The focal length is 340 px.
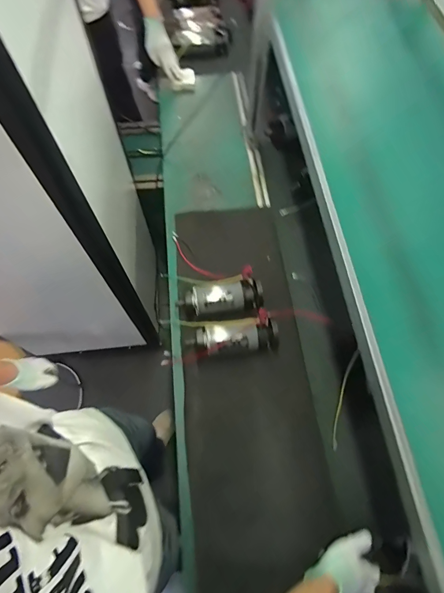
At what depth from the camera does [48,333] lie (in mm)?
1233

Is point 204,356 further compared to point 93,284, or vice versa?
point 93,284

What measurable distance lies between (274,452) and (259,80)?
103.2 cm

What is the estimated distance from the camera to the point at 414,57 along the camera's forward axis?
2.500 ft

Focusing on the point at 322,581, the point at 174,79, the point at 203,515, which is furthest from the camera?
the point at 174,79

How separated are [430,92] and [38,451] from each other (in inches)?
39.49

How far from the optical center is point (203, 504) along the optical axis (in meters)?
0.791

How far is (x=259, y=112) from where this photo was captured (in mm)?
1166

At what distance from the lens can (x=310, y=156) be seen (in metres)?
0.695

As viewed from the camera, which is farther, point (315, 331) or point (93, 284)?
point (93, 284)

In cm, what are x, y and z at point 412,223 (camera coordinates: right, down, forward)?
(49.3, -18.8, 87.5)

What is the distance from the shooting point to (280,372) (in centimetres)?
88.2

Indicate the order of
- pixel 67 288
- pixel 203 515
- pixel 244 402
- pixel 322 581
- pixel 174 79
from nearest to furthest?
pixel 322 581 → pixel 203 515 → pixel 244 402 → pixel 67 288 → pixel 174 79

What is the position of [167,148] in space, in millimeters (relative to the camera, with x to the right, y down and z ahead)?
(-190, -512, 1178)

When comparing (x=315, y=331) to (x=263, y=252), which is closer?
(x=315, y=331)

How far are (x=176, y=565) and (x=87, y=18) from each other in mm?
1685

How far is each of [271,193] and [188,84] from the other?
59.3 cm

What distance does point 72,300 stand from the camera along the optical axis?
1.108 metres

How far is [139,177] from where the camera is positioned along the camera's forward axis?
4.610 feet

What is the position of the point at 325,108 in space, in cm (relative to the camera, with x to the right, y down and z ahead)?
(26.3, -47.6, 86.1)

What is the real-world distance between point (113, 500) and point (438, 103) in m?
1.021

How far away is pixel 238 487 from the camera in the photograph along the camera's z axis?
0.783m

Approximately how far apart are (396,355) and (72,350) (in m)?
1.302
